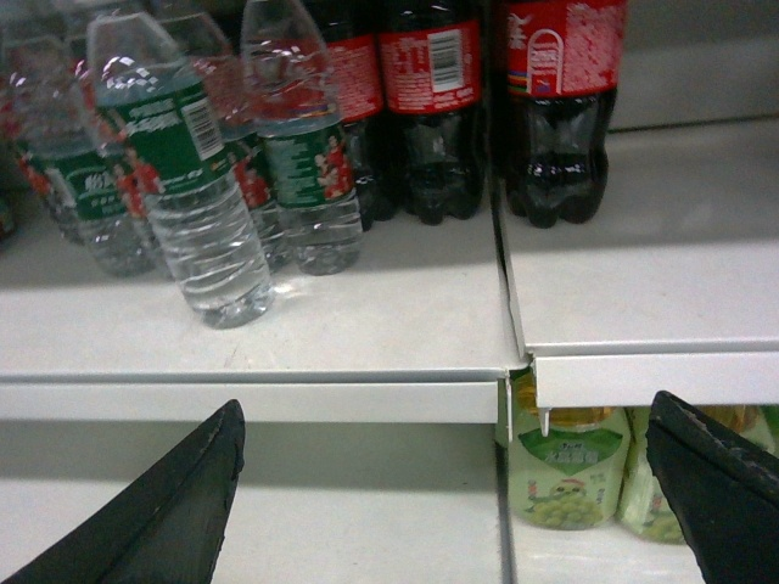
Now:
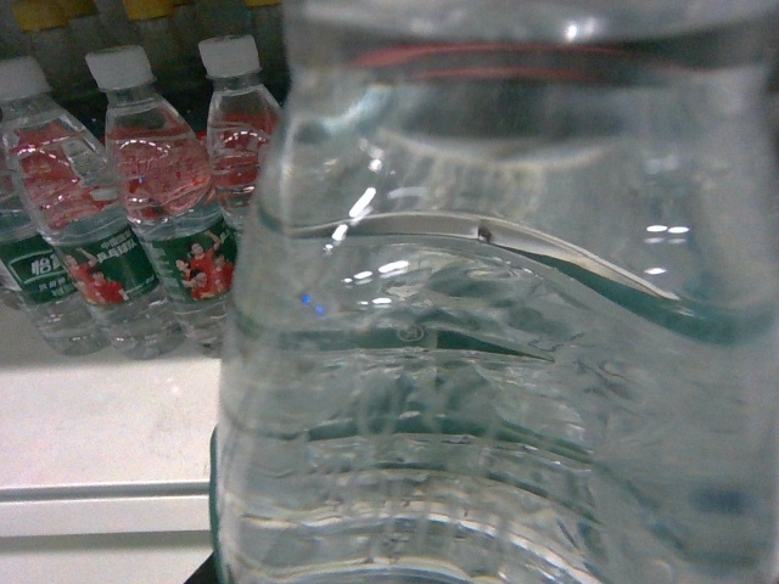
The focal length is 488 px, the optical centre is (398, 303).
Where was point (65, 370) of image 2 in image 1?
[111, 288]
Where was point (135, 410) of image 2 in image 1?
[168, 318]
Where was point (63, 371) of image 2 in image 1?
[109, 289]
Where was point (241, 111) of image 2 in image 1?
[272, 21]
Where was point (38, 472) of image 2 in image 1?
[78, 362]
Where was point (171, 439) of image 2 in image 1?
[197, 340]
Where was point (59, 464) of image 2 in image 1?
[96, 356]
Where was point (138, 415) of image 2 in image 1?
[170, 321]
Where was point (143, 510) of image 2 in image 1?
[166, 398]
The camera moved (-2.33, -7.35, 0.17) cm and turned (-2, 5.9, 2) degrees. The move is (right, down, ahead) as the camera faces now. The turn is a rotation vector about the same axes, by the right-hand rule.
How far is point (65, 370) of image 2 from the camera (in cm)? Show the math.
Match in image 1: (111, 288)
Lens distortion: small
With the camera's turn undone = (111, 288) rotated by (2, -5.9, -2) degrees = (38, 281)
Shift in y = 281 - 370 = -89 px
Pixels from centre = 281 - 303 = -22 px
Depth = (focal length · move down - pixels from centre · move ahead) / shift = (488 · (-7.35) - (-22) · 0.17) / (-89) = (-3586.8 - (-3.74)) / (-89) = -3583.06 / (-89) = 40.3 cm
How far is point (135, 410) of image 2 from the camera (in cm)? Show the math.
Match in image 1: (168, 318)
Lens distortion: small
With the camera's turn undone = (168, 318) rotated by (2, -5.9, -2) degrees = (104, 311)
Shift in y = 311 - 410 = -99 px
Pixels from centre = 311 - 303 = 8 px
Depth = (focal length · move down - pixels from centre · move ahead) / shift = (488 · (-7.35) - 8 · 0.17) / (-99) = (-3586.8 - 1.36) / (-99) = -3588.16 / (-99) = 36.2 cm
